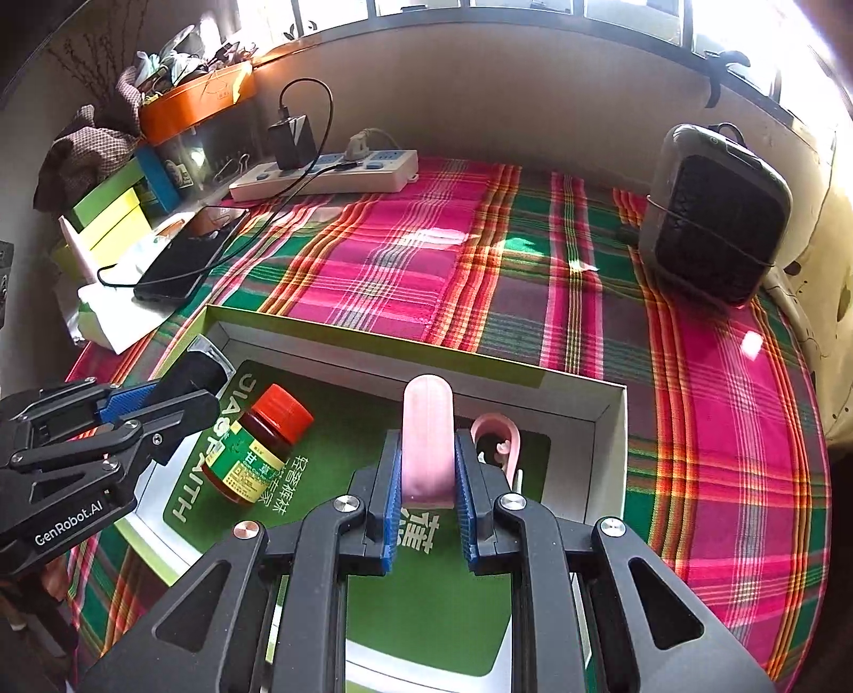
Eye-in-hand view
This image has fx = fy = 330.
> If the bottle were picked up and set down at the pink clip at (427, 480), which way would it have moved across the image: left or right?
right
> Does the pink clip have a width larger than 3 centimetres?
no
